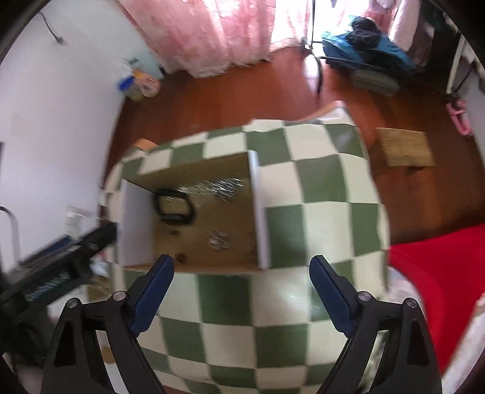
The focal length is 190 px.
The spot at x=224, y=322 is 0.0cm above the table.
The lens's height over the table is 23.9cm.
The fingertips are 10.8cm off the table.
